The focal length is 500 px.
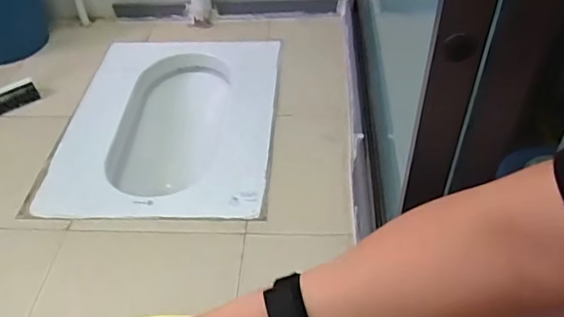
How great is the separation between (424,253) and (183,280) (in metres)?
0.492

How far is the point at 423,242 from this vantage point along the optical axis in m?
0.336

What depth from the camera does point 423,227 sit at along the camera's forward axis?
34.5cm

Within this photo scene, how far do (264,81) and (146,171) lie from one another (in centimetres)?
34.1

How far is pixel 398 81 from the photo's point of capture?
0.991 m

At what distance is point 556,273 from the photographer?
299 millimetres

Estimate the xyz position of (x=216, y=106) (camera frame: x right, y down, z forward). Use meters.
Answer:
(-0.156, -0.123, 1.198)

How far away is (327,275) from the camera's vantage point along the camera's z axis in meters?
0.355

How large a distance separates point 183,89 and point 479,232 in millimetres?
984

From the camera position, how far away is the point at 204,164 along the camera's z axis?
3.826 ft

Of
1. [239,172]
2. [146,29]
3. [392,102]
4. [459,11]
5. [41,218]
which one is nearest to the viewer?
[459,11]

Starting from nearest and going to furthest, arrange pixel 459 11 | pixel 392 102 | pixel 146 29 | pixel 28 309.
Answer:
pixel 459 11
pixel 28 309
pixel 392 102
pixel 146 29

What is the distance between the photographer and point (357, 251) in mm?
361

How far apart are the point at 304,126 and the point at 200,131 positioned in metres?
0.305

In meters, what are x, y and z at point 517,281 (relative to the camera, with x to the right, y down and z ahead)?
(0.141, 0.075, 0.307)

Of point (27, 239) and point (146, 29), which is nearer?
point (27, 239)

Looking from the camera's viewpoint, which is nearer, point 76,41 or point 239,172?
point 239,172

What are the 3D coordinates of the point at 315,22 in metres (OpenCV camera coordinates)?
(0.085, -0.351, 1.324)

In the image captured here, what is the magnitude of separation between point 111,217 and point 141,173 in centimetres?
28.7

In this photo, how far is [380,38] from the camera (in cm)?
122.8

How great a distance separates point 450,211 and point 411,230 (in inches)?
1.15

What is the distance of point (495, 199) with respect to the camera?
1.073 ft

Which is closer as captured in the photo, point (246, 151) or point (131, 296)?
point (131, 296)
